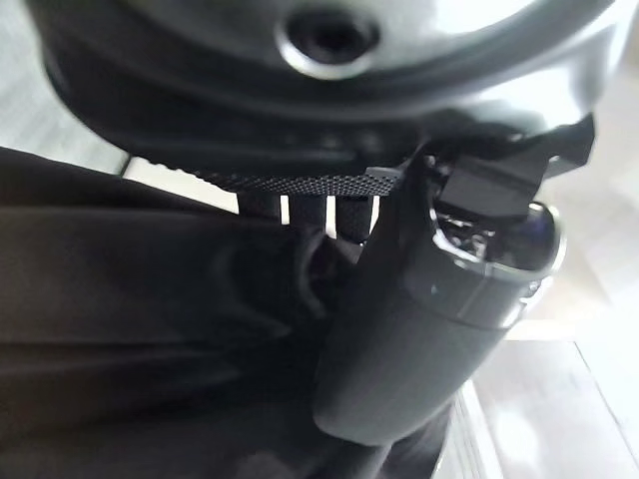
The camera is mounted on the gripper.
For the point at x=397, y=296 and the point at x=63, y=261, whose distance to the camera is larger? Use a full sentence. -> Between the point at x=397, y=296 and the point at x=63, y=261, the greater distance from the camera belongs to the point at x=63, y=261.
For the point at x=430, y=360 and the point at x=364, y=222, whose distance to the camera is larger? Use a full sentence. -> Between the point at x=430, y=360 and the point at x=364, y=222, the greater distance from the camera belongs to the point at x=364, y=222.
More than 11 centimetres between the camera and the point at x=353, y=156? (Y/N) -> N
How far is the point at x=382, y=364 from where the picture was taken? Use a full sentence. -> The range from the camera to the point at x=382, y=364 is 8.0 centimetres.
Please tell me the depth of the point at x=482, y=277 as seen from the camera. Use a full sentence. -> Along the camera's viewing axis, the point at x=482, y=277 is 6.2 centimetres out.
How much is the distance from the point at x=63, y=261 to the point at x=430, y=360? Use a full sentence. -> As the crow flies, the point at x=63, y=261 to the point at x=430, y=360 is 12.2 centimetres.
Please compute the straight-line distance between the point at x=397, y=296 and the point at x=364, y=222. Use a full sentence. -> Between the point at x=397, y=296 and the point at x=364, y=222, the distance is 6.6 centimetres.
